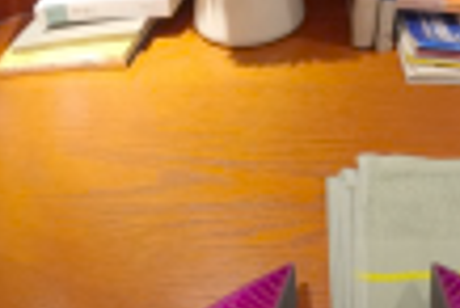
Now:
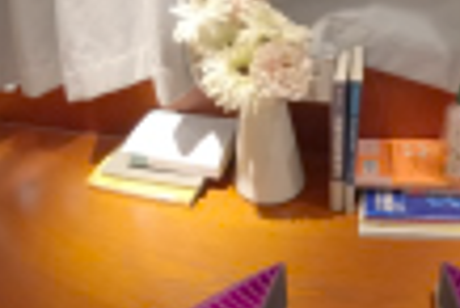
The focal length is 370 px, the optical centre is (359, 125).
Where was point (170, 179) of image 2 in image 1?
[99, 31]
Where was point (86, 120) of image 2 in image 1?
[10, 2]
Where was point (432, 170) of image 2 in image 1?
out of view
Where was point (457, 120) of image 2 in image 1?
out of view
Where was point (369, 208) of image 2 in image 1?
[418, 39]
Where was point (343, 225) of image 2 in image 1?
[377, 67]
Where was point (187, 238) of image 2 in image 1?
[118, 112]
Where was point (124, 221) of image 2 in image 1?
[32, 106]
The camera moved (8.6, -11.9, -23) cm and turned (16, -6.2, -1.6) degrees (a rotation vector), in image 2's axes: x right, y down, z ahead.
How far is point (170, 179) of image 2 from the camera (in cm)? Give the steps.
In image 1: (99, 31)
Lens distortion: too large to triangulate
Depth ~ 63.2 cm
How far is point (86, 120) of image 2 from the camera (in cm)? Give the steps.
In image 1: (10, 2)
Lens distortion: too large to triangulate
Depth ~ 79.8 cm
